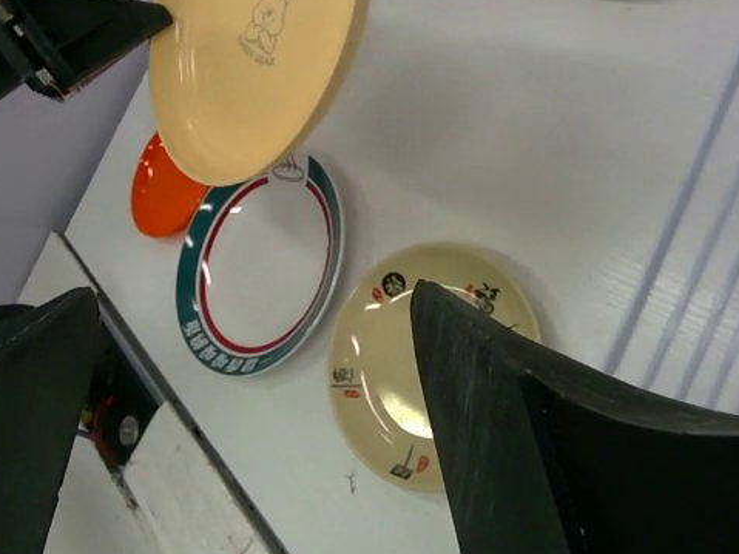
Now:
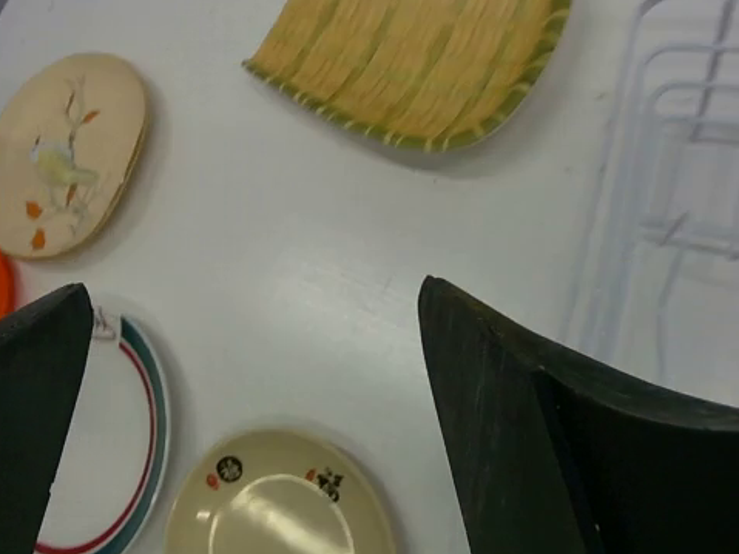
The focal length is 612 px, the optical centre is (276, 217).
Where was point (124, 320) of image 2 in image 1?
[311, 160]
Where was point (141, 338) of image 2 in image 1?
[324, 174]
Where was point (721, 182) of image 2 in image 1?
out of view
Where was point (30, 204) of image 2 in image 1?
hidden
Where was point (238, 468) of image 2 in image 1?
[401, 284]
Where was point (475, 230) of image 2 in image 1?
[669, 54]
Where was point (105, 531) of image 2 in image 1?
[283, 335]
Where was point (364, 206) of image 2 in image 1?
[548, 42]
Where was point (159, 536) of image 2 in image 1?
[328, 340]
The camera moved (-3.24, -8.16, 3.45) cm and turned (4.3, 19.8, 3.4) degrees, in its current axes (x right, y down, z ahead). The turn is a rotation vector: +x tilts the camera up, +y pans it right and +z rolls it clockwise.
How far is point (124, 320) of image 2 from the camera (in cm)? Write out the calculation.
Same point in image 1: (311, 160)
Lens distortion: small
Corrected for the turn = (311, 160) rotated by (-4.3, -19.8, -3.4) degrees = (92, 210)
Shift in y = 210 - 320 = -110 px
Pixels from centre = 210 - 217 = -7 px
Depth = (focal length · move down - pixels from centre · move ahead) / shift = (612 · (-8.16) - (-7) · 3.45) / (-110) = (-4993.92 - (-24.15)) / (-110) = -4969.77 / (-110) = 45.2 cm
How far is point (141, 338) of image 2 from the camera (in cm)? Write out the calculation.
Same point in image 1: (324, 174)
Lens distortion: small
Corrected for the turn = (324, 174) rotated by (-4.3, -19.8, -3.4) degrees = (107, 223)
Shift in y = 223 - 338 = -115 px
Pixels from centre = 223 - 217 = 6 px
Depth = (focal length · move down - pixels from centre · move ahead) / shift = (612 · (-8.16) - 6 · 3.45) / (-115) = (-4993.92 - 20.7) / (-115) = -5014.62 / (-115) = 43.6 cm
